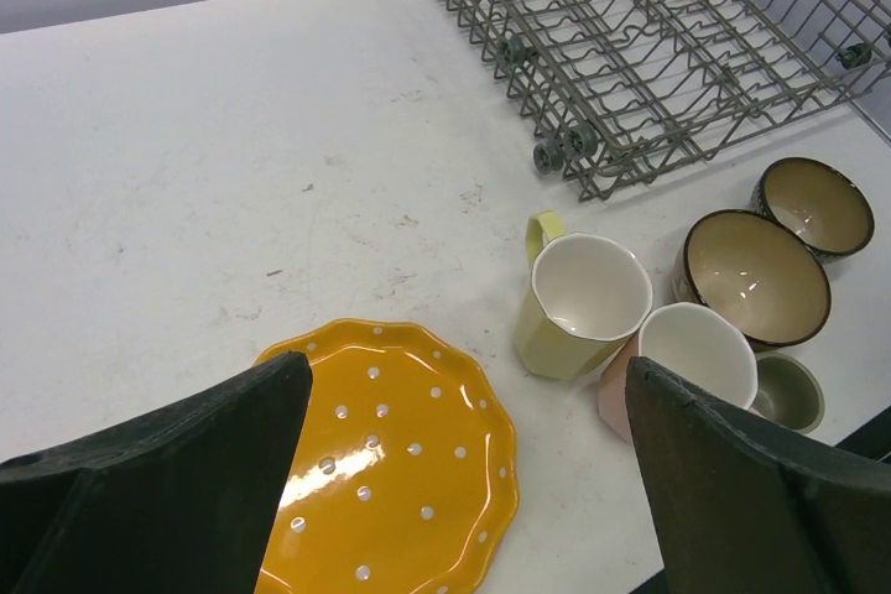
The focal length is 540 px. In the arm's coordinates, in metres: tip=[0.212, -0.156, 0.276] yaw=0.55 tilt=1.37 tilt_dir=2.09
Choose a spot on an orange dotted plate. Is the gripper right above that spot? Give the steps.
Orange dotted plate: at (397, 501)
Going straight down, the gripper lands at: (420, 487)
Gap right in the image ≈ -0.014 m
Gap up in the image ≈ -0.009 m
Image right, in the arm's axes = (cos(yaw), sin(yaw)) = (cos(0.55), sin(0.55)) = (0.853, 0.523)
Image up, in the arm's axes = (-sin(yaw), cos(yaw)) = (-0.523, 0.853)
Move = gap right × image right + gap up × image up = -0.014 × (0.853, 0.523) + (-0.009) × (-0.523, 0.853) = (-0.007, -0.015) m
Goal = tip + move = (0.212, -0.156) + (-0.007, -0.015) = (0.205, -0.171) m
Distance to move = √((-0.007)² + (-0.015)²) = 0.017 m
Lined up (within 0.02 m)? 0.017 < 0.02, so yes
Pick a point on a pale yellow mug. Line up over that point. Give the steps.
Pale yellow mug: at (587, 300)
Going straight down, the gripper lands at: (420, 487)
Gap right in the image ≈ 0.108 m
Gap up in the image ≈ 0.127 m
Image right, in the arm's axes = (cos(yaw), sin(yaw)) = (cos(0.55), sin(0.55)) = (0.853, 0.523)
Image up, in the arm's axes = (-sin(yaw), cos(yaw)) = (-0.523, 0.853)
Move = gap right × image right + gap up × image up = 0.108 × (0.853, 0.523) + 0.127 × (-0.523, 0.853) = (0.026, 0.165) m
Goal = tip + move = (0.212, -0.156) + (0.026, 0.165) = (0.238, 0.009) m
Distance to move = √(0.026² + 0.165²) = 0.167 m
Lined up before the move (within 0.02 m)? 0.167 ≥ 0.02, so no
